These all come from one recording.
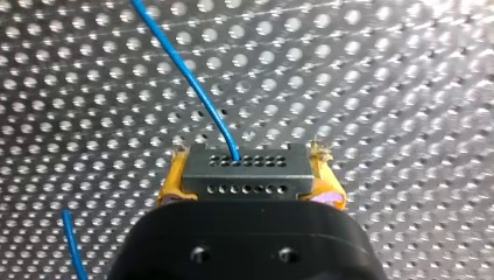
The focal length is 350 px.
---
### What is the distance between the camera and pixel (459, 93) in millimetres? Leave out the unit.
246

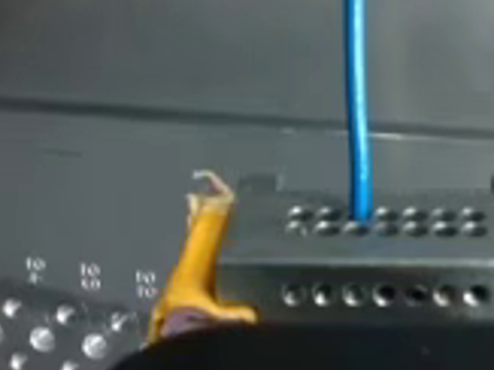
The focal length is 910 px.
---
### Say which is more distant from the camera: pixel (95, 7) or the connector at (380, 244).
pixel (95, 7)

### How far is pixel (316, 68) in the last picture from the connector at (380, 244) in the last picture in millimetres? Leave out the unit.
146

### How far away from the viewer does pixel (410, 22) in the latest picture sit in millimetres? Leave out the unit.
238

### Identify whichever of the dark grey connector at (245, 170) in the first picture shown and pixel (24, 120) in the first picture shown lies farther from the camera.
pixel (24, 120) in the first picture shown

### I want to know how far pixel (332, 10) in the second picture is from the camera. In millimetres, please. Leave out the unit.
246

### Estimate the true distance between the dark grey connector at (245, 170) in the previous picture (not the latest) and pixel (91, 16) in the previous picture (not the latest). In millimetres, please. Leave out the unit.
216

